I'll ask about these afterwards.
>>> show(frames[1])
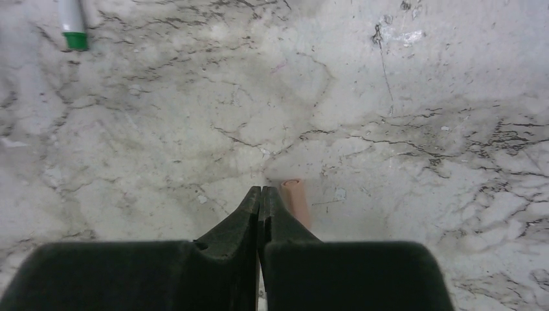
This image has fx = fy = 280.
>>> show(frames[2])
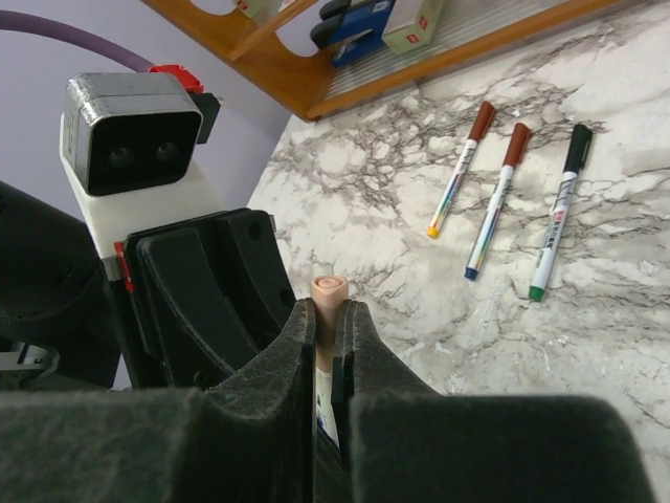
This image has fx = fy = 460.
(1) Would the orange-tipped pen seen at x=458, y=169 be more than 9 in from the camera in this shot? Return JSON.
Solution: {"result": true}
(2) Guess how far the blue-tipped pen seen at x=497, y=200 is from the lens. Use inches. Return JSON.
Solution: {"result_in": 14.6}
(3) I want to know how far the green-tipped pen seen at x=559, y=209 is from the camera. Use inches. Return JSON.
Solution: {"result_in": 12.8}
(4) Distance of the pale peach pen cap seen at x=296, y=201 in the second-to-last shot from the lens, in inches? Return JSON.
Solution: {"result_in": 6.3}
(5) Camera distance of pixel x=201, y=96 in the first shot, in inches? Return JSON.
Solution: {"result_in": 6.1}
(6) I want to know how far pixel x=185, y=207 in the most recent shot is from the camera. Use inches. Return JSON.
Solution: {"result_in": 7.8}
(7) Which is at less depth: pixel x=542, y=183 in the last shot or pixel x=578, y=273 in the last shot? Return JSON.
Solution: {"result": "pixel x=578, y=273 in the last shot"}
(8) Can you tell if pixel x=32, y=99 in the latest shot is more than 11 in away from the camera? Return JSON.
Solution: {"result": true}
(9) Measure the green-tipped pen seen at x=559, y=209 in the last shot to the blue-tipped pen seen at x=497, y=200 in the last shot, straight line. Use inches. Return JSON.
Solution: {"result_in": 2.2}
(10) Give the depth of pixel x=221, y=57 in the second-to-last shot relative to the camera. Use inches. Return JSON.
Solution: {"result_in": 5.8}
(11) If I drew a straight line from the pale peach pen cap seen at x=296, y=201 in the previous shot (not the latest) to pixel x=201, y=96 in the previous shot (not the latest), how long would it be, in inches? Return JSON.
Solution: {"result_in": 3.1}
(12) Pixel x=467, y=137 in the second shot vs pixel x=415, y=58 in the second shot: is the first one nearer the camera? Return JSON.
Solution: {"result": true}
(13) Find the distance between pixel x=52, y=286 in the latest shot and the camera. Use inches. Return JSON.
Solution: {"result_in": 9.0}
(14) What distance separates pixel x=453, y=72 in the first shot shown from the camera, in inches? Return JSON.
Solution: {"result_in": 5.3}
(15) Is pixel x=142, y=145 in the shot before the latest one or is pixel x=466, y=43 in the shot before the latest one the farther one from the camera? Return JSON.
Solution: {"result": "pixel x=142, y=145 in the shot before the latest one"}
